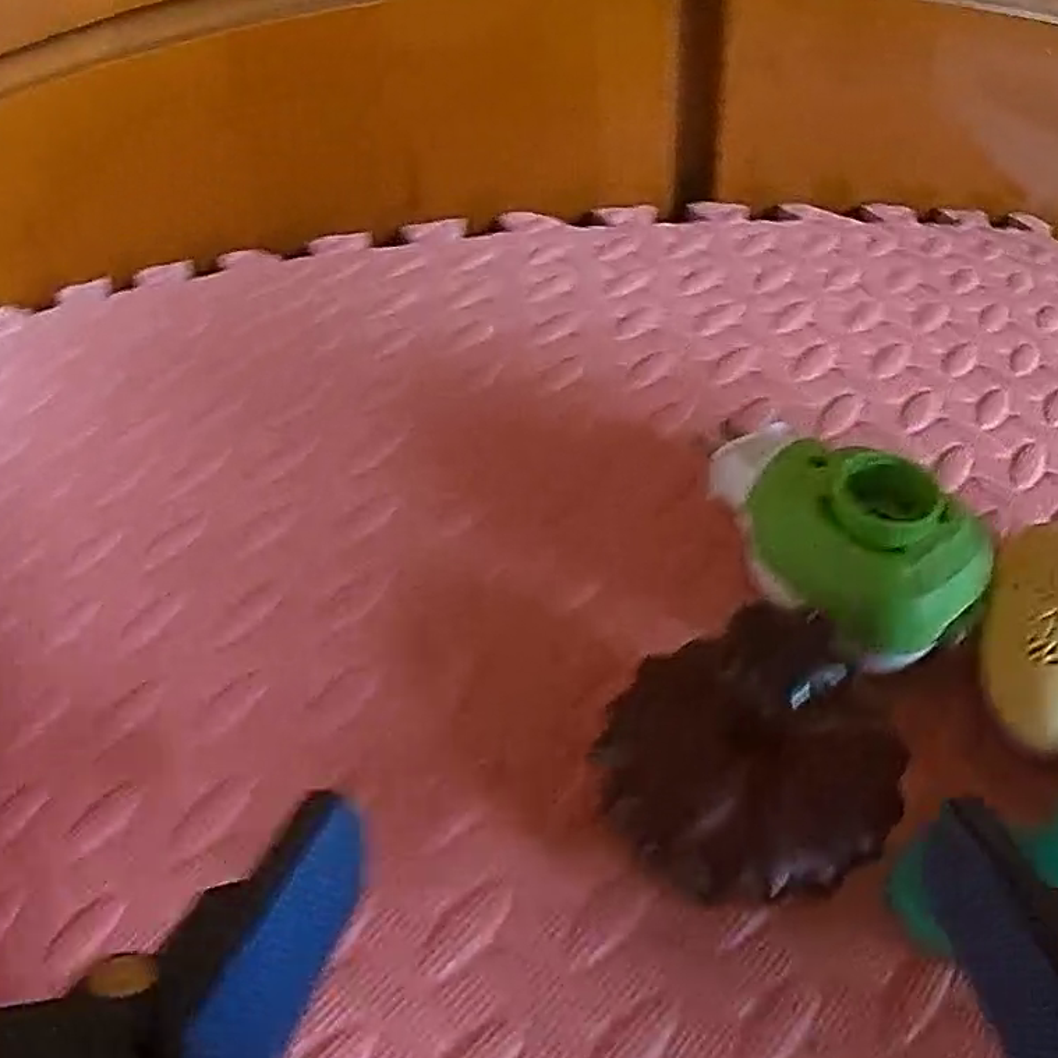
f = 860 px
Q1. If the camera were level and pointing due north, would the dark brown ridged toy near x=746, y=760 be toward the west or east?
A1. east

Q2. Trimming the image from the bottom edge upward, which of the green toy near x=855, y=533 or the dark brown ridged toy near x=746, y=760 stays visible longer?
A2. the green toy

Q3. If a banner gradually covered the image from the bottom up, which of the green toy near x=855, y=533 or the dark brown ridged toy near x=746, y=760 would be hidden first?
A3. the dark brown ridged toy

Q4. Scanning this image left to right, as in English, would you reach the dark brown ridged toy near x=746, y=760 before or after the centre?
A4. after

